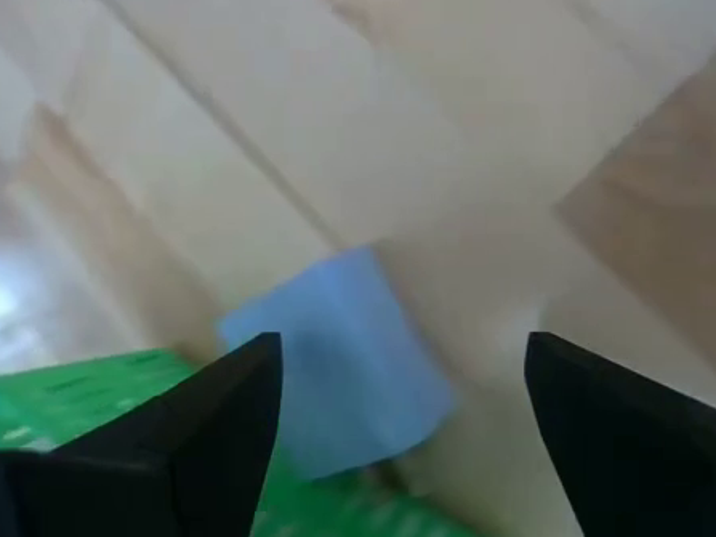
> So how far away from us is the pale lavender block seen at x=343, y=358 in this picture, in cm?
12.3 cm
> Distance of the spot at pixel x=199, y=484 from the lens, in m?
0.065 m
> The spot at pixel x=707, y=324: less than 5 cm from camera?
No
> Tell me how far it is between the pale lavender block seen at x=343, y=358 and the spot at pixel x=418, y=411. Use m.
0.022 m
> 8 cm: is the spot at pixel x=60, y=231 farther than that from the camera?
Yes
